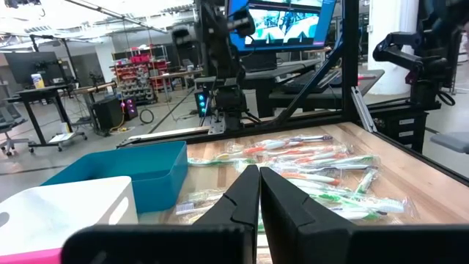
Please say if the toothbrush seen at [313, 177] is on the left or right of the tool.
Right
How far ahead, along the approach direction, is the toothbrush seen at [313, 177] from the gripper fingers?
~302 mm
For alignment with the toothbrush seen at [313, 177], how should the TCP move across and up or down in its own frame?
Right: 135 mm, down: 176 mm
